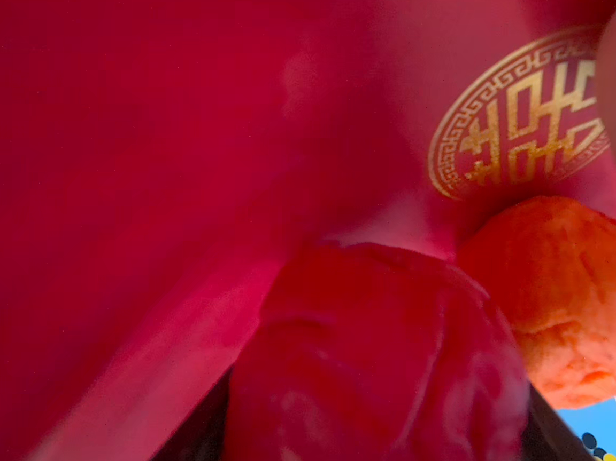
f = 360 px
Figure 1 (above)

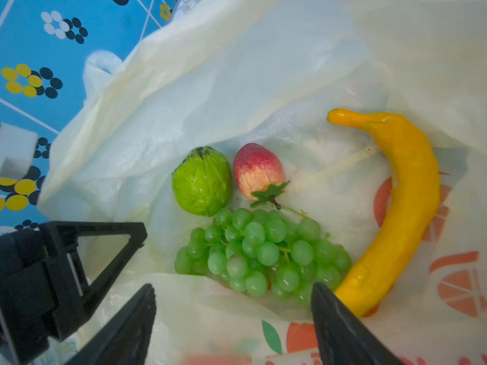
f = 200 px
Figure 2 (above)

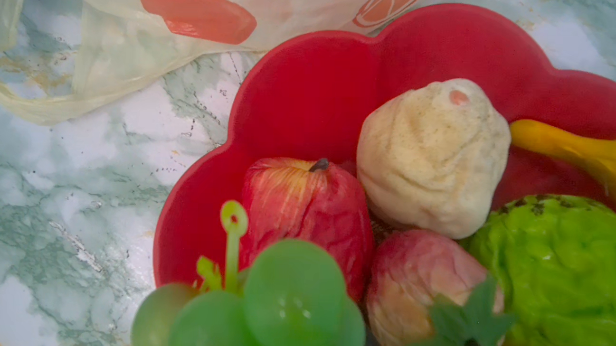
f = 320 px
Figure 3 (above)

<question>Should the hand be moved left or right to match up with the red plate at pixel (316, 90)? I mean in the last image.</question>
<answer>Right.</answer>
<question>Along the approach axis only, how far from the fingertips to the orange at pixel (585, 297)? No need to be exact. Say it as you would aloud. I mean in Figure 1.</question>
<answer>One centimetre.</answer>
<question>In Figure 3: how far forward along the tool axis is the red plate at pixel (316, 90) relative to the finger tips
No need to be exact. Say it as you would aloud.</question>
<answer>Eleven centimetres.</answer>
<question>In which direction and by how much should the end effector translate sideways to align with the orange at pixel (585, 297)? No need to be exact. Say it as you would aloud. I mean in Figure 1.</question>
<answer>Right six centimetres.</answer>
